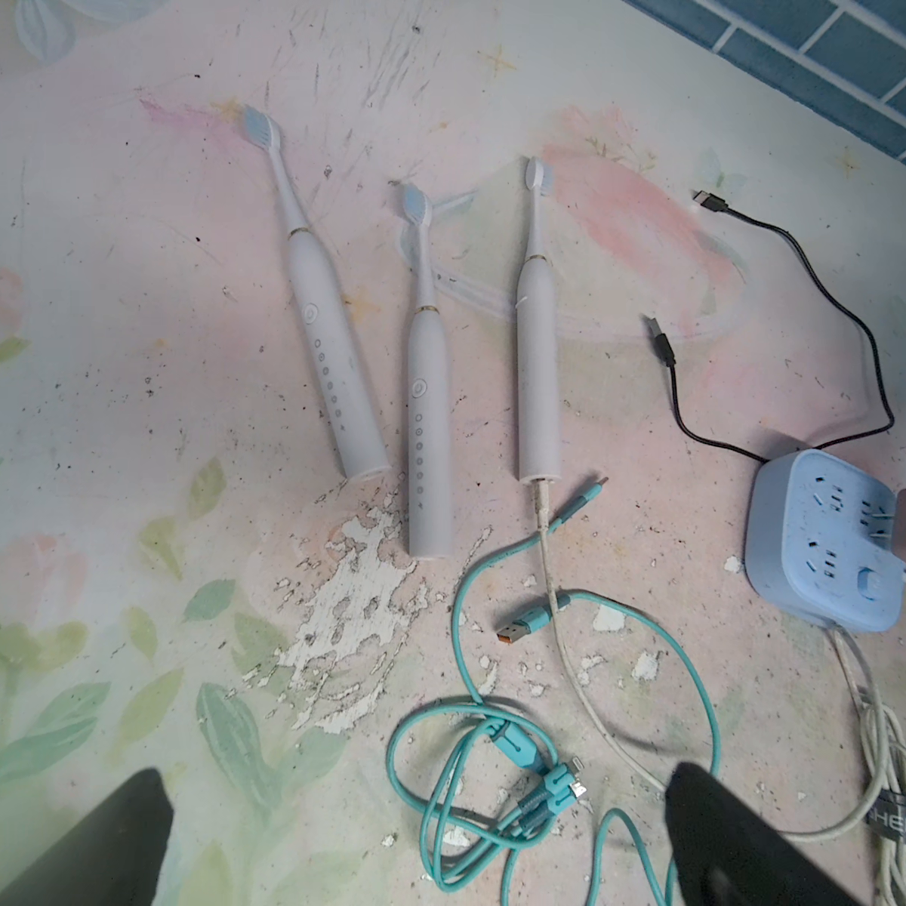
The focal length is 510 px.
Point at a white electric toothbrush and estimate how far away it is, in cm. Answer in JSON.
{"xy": [535, 309], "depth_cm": 30.8}
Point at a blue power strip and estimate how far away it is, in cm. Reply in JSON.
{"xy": [822, 568], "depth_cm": 31.2}
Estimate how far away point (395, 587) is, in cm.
27.6
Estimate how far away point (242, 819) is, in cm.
23.8
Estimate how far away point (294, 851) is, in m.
0.240
